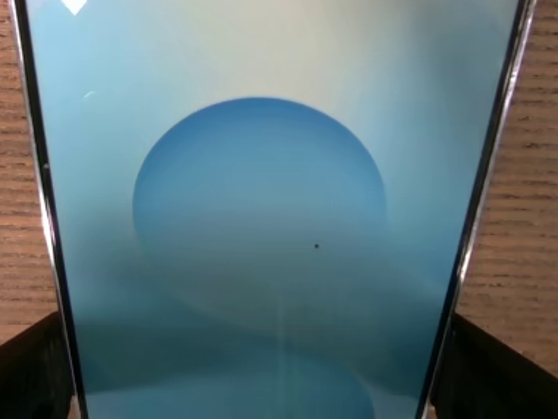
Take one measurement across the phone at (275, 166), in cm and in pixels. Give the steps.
True size ≈ 7.1 cm
Endpoints: (37, 166), (489, 166)
Size in the image = 489 - 37 = 452 px
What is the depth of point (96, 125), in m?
0.071
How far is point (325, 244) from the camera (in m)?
0.079
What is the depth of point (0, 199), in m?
0.088
